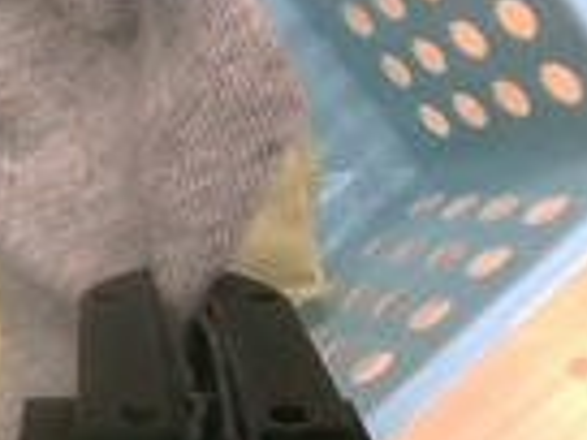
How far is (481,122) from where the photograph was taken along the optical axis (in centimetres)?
22.1

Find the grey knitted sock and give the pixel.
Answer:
[79, 49]

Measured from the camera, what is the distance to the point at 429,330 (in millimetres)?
180

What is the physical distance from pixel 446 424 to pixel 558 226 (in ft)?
0.320

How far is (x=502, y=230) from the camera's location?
0.197 meters

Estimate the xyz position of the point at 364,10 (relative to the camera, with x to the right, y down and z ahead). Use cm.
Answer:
(1.5, -4.7, 22.6)

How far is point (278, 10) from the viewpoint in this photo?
0.806 feet

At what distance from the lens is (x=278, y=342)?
0.095 meters

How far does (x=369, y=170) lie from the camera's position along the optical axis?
25.4 cm

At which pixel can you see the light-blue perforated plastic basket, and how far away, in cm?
[554, 97], 19.7 cm

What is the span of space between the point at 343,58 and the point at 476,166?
44 millimetres

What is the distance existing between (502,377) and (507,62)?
0.331 ft

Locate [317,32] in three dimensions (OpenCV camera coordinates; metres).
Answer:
(0.005, -0.047, 0.247)

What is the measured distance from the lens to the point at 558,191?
0.194 metres

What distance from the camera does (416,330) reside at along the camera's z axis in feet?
0.599
